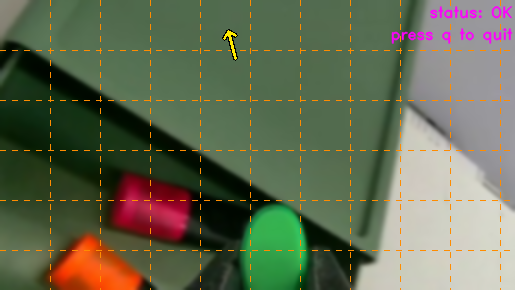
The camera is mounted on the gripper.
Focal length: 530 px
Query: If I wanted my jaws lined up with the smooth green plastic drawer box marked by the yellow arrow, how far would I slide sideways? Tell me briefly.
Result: 27 millimeters left, approximately.
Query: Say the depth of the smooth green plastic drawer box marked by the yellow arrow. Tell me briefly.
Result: Roughly 238 millimeters from the viewpoint.
